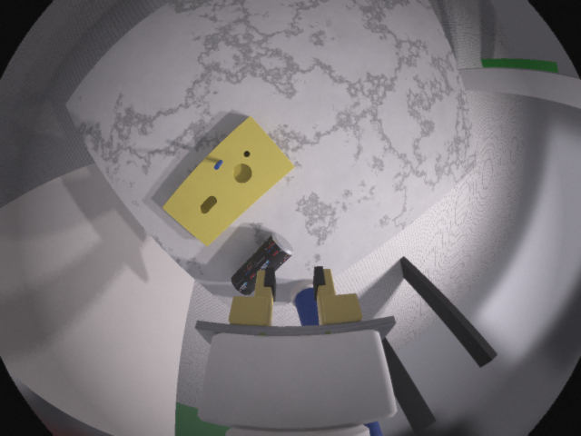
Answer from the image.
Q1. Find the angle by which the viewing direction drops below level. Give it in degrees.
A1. 62

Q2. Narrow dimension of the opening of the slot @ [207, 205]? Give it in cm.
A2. 1.7

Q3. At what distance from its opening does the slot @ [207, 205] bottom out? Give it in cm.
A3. 2.0

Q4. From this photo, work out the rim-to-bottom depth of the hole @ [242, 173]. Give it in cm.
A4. 1.3

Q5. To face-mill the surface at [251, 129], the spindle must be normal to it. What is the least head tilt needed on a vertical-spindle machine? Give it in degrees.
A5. 0

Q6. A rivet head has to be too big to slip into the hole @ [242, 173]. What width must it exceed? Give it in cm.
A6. 3.1

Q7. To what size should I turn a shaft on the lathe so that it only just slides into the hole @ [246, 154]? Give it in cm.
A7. 1.0

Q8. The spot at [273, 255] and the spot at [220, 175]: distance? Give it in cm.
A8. 16.0

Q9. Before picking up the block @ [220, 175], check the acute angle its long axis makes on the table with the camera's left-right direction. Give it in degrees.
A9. 39

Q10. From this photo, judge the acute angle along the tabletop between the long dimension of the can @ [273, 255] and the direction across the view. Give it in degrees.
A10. 46

